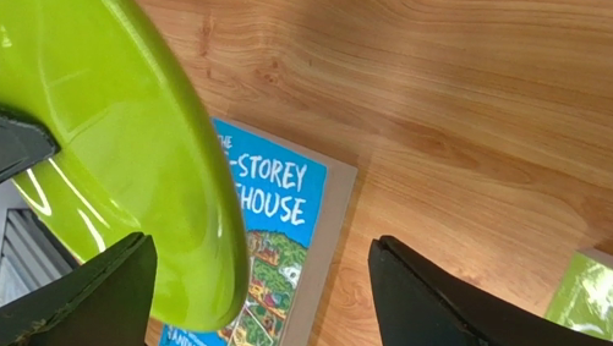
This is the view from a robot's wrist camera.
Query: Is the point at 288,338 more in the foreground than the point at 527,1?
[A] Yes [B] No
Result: B
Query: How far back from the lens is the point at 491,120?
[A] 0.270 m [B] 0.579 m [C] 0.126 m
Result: A
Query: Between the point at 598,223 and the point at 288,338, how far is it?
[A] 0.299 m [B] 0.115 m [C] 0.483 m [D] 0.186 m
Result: D
